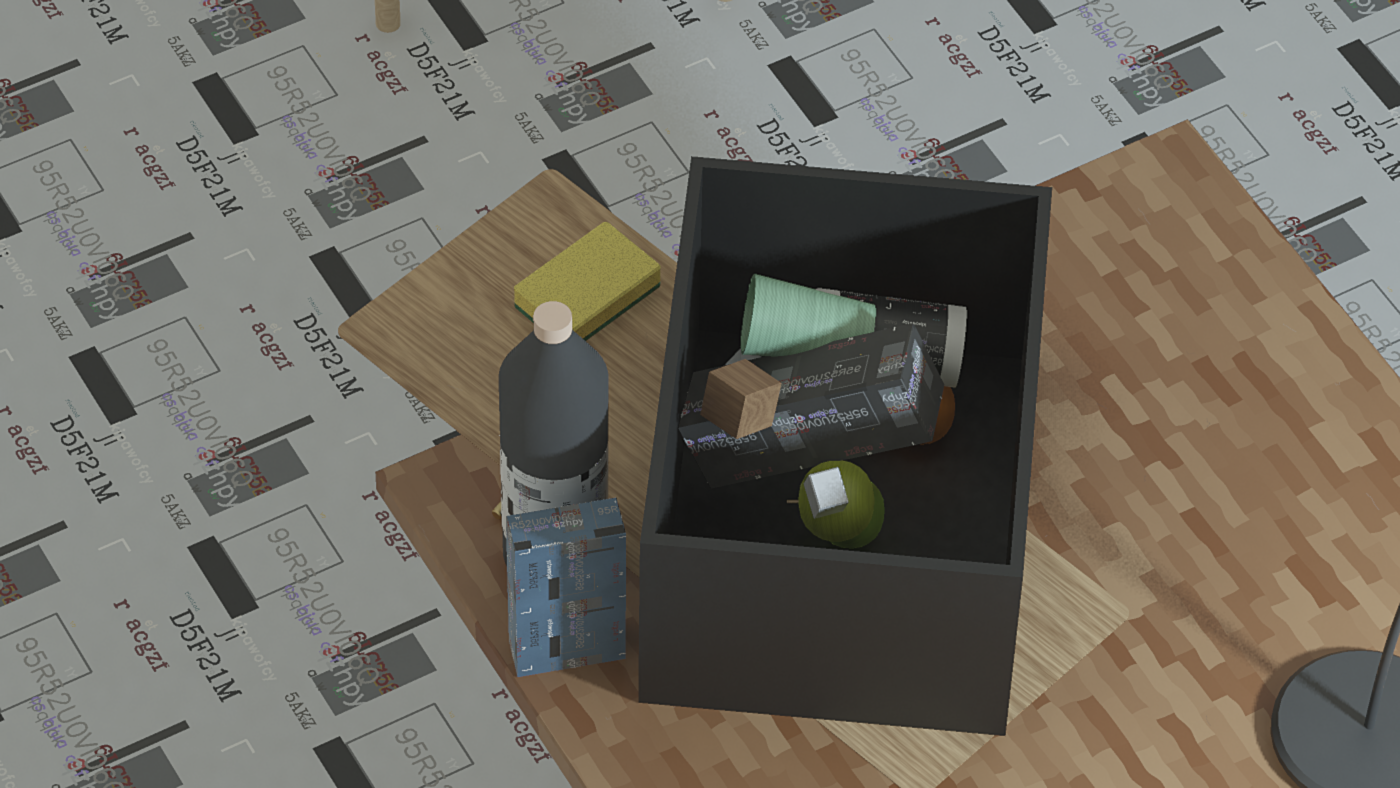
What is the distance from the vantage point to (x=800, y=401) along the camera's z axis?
13.666 feet

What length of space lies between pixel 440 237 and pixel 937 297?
1.29m

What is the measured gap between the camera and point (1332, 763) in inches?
162.90

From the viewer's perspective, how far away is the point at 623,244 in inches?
175.01

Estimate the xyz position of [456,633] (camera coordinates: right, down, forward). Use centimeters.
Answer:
(-24.8, 24.4, 522.3)

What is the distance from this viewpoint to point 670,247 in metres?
5.54

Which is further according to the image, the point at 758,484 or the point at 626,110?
the point at 626,110

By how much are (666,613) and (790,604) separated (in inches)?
4.01

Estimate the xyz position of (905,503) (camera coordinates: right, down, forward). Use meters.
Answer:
(0.172, 0.092, 4.310)

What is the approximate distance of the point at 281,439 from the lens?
537.2 centimetres

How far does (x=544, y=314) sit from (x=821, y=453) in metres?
0.30

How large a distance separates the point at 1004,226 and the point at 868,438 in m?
0.23

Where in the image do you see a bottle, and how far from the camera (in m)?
(552, 419), 4.067 m

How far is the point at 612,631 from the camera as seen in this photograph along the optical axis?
4177 mm

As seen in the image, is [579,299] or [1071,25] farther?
[1071,25]

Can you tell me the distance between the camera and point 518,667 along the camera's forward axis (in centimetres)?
418.8

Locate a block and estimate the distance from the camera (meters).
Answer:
(826,493), 4.133 meters

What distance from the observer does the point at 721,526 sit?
4292mm

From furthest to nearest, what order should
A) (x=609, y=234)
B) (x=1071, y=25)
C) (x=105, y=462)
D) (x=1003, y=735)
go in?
1. (x=1071, y=25)
2. (x=105, y=462)
3. (x=609, y=234)
4. (x=1003, y=735)
